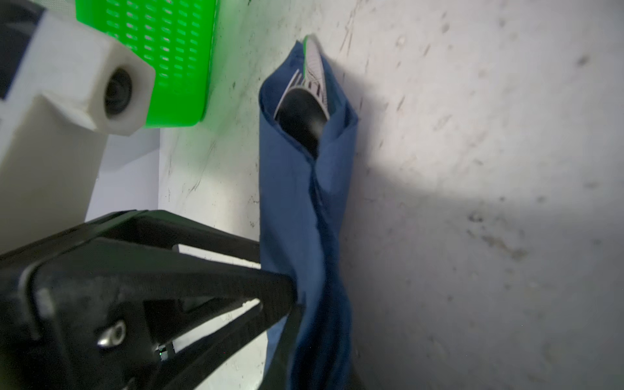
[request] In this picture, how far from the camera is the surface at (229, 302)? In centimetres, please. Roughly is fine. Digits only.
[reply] 12
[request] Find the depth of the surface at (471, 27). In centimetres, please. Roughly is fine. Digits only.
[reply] 6
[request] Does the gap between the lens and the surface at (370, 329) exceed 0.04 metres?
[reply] yes
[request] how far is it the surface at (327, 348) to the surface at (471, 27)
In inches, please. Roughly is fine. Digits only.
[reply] 4
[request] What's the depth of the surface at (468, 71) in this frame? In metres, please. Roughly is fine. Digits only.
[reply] 0.06
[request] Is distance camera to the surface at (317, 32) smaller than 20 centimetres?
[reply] yes
